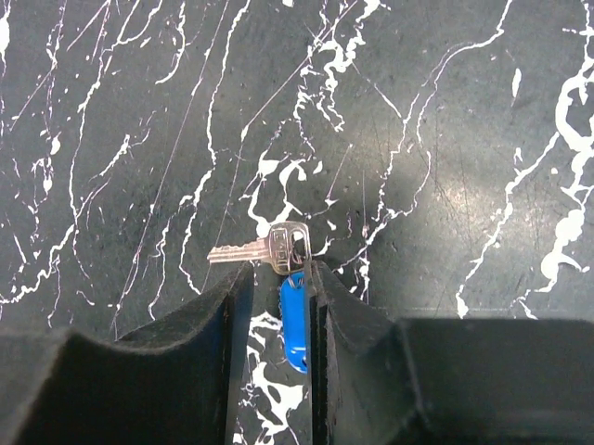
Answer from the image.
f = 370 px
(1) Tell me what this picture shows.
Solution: A metal key with a blue piece beside it lies on a dark, white-veined surface, with black gripper fingers in the foreground.
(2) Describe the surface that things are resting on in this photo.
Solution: It is a dark, marble-like surface with white veins.
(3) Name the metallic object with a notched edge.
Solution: A key
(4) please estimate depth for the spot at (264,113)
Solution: The spot at (264,113) sits about 0.168 m away.
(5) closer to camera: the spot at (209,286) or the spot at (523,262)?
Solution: Closer: the spot at (523,262)
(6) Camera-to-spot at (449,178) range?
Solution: The camera is 0.151 m from the spot at (449,178).
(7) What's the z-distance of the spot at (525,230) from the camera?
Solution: 0.146 m from the camera.
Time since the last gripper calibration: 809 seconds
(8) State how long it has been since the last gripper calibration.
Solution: 809 seconds
